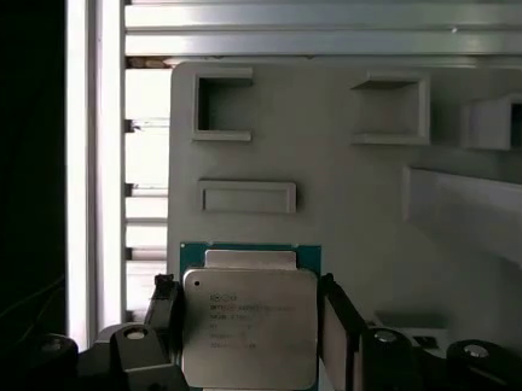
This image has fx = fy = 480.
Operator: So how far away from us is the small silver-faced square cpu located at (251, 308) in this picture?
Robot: 0.145 meters.
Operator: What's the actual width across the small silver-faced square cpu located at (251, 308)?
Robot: 0.040 meters.
